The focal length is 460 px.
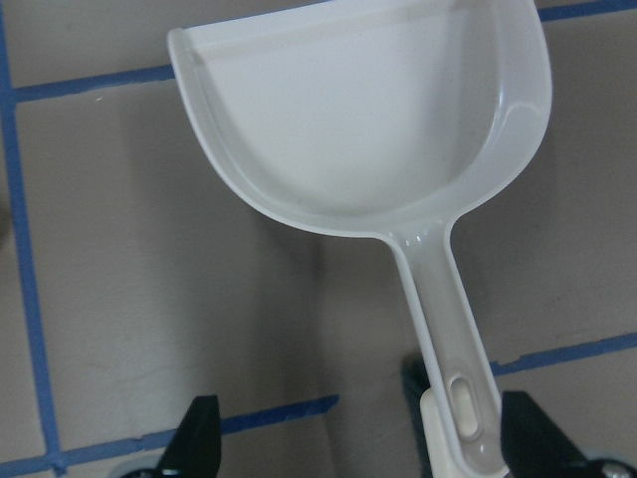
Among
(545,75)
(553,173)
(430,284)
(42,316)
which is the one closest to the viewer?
(430,284)

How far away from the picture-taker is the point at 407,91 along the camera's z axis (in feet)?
1.050

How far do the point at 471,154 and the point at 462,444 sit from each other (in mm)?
187

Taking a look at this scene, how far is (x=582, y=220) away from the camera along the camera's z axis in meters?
0.326

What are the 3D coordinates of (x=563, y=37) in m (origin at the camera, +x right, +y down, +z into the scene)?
(0.174, -0.146, 0.331)

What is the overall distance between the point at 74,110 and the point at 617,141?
0.379 m

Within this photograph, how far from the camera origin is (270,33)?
314mm

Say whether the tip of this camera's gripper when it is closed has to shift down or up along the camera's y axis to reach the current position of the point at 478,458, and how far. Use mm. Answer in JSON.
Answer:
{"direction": "down", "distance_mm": 51}

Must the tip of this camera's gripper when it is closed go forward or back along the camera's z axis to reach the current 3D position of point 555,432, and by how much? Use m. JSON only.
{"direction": "back", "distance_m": 0.043}

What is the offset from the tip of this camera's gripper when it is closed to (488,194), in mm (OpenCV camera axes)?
(80, -83, 96)

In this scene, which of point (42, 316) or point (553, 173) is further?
point (553, 173)

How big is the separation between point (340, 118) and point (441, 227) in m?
0.112

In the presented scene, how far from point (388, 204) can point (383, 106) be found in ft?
0.225

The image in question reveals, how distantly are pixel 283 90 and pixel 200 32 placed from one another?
6.7 centimetres

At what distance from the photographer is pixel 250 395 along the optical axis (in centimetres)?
30.7

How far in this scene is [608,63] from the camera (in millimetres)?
332

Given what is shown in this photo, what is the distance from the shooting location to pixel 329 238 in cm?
31.5

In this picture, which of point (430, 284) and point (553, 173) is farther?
point (553, 173)

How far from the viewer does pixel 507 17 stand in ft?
0.975

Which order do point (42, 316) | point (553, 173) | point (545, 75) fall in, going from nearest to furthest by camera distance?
point (545, 75) < point (42, 316) < point (553, 173)

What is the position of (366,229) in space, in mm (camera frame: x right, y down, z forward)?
(26, -6, 259)

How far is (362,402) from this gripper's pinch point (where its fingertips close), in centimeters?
16.0

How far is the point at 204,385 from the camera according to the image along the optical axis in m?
0.306

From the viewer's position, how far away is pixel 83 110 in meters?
0.309

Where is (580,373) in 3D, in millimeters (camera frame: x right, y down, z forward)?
(180, 93, 320)

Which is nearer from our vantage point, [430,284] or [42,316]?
[430,284]

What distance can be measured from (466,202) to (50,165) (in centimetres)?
26.8
